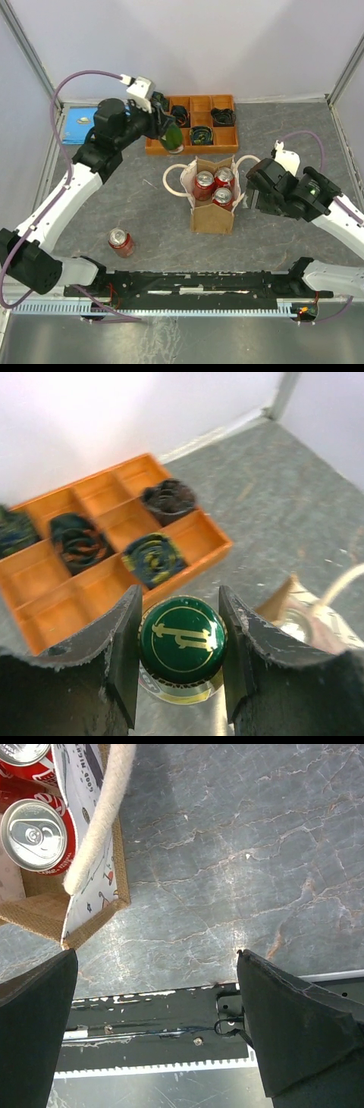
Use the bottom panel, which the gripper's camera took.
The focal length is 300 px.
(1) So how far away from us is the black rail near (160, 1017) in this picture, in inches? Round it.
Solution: 15 inches.
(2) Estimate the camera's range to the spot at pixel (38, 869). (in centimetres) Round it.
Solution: 23 centimetres.
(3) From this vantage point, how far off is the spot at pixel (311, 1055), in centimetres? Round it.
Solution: 8 centimetres.
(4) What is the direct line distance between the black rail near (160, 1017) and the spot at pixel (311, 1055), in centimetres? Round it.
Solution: 33 centimetres.
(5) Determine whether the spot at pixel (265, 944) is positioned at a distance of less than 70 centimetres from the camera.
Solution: Yes.
